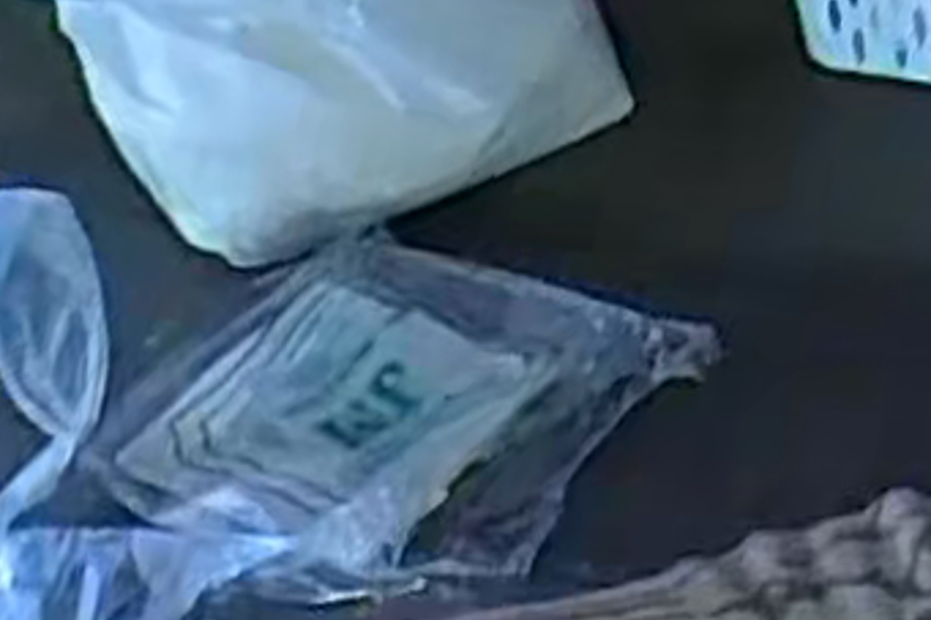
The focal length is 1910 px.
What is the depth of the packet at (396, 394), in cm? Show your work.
Opposite edges: (84, 469), (713, 334)
Physical size ≈ 20.4 cm
Apparent size = √((713 - 84)² + (469 - 334)²) = 643 px
Distance from the camera = focal length × physical size / apparent size = 1910 × 20.4 / 643 = 60.6 cm
